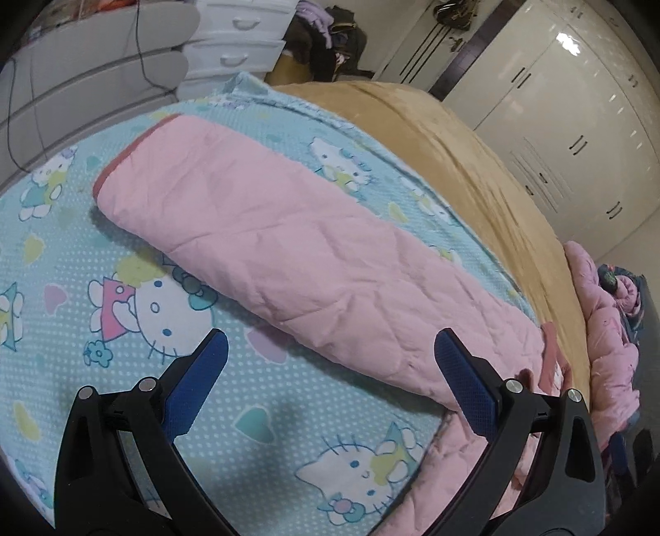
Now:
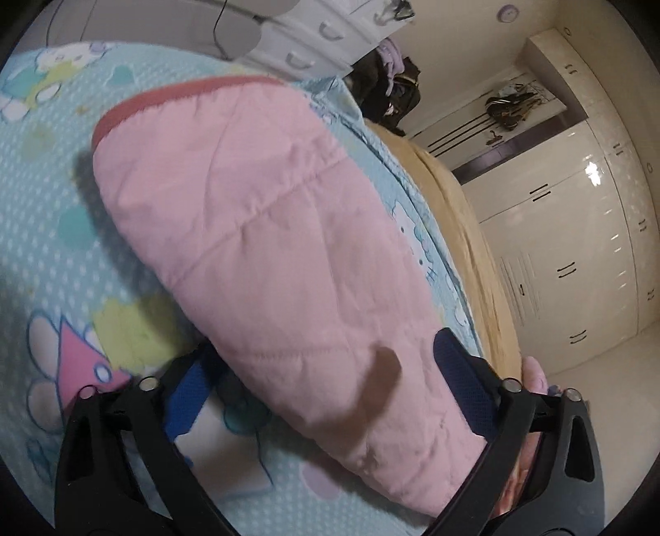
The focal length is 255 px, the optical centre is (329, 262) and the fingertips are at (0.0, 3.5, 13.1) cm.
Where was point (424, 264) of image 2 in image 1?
[360, 174]
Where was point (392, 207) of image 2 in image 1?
[309, 143]
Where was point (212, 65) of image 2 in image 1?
[142, 122]
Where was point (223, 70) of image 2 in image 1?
[150, 121]
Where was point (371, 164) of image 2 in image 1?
[283, 122]
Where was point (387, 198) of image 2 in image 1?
[302, 139]
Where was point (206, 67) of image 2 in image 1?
[138, 127]
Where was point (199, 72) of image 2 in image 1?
[134, 133]
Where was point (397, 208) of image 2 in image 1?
[315, 142]
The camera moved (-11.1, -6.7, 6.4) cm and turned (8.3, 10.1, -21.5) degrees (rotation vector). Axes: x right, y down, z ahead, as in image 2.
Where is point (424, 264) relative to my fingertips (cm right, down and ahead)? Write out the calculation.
Match in image 1: (360, 174)
Lens distortion: small
Without the rotation = (360, 174) rotated by (-8.3, -10.1, 21.5) degrees = (337, 222)
Shift in x = 337 - 424 = -87 px
Pixels from centre = 337 - 329 = 8 px
Depth = (focal length × move right - pixels from centre × move ahead) / shift = (255 × (-11.1) - 8 × 6.4) / (-87) = (-2830.5 - 51.2) / (-87) = -2881.7 / (-87) = 33.1 cm
Right of the camera ≈ 13.0 cm
Down from the camera ≈ 0.2 cm
From the fingertips = (right, down, depth) - fingertips = (13.0, 0.2, 33.1) - (0.0, 3.5, 13.1) = (13.0, -3.3, 20.0) cm
Would closing now pinch that exact spot? no
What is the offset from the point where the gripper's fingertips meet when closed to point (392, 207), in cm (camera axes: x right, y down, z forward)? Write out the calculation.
Match in image 1: (309, 143)
Lens distortion: small
Without the rotation = (309, 143) rotated by (-8.3, -10.1, 21.5) degrees = (303, 176)
Shift in x = 303 - 392 = -89 px
Pixels from centre = 303 - 329 = -26 px
Depth = (focal length × move right - pixels from centre × move ahead) / shift = (255 × (-11.1) - (-26) × 6.4) / (-89) = (-2830.5 - (-166.4)) / (-89) = -2664.1 / (-89) = 29.9 cm
Right of the camera ≈ 7.7 cm
Down from the camera ≈ -6.7 cm
From the fingertips = (right, down, depth) - fingertips = (7.7, -6.7, 29.9) - (0.0, 3.5, 13.1) = (7.7, -10.2, 16.8) cm
Would closing now pinch that exact spot? no
